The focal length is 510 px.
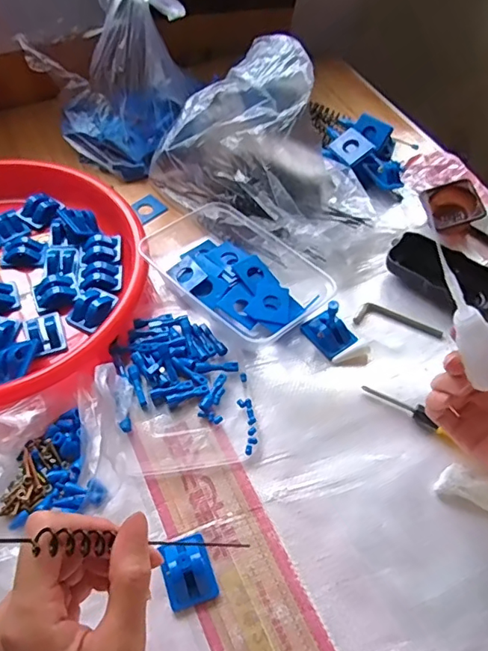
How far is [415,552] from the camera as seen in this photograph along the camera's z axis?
0.366 m

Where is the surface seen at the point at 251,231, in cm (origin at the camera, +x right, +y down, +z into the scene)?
(0.7, -9.4, 52.3)

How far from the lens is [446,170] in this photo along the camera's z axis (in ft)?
2.056

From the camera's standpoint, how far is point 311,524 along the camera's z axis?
0.373 meters

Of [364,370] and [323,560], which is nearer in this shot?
[323,560]

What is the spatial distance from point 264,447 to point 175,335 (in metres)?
0.130

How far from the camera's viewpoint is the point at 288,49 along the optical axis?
50.9 centimetres

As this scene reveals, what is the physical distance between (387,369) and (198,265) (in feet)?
0.666

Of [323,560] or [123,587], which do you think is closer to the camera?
[123,587]

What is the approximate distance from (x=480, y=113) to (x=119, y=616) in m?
1.230

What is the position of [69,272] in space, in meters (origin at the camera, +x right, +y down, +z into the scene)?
(-0.175, -0.052, 0.506)

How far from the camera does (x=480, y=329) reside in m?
0.325

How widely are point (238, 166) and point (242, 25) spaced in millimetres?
376

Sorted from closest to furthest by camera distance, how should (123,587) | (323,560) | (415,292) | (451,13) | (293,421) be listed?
1. (123,587)
2. (323,560)
3. (293,421)
4. (415,292)
5. (451,13)

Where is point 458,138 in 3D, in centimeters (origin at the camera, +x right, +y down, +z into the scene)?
(47.8, -41.6, 120.1)

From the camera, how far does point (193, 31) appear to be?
2.497ft

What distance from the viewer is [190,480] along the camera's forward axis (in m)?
0.389

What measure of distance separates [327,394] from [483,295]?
19.3cm

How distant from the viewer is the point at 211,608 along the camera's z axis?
33.5cm

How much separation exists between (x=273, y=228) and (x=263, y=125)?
0.096 meters

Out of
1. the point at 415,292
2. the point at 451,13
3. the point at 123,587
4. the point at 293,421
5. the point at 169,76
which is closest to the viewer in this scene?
the point at 123,587

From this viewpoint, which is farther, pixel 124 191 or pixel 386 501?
pixel 124 191

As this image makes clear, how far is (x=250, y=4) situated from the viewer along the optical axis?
755 mm
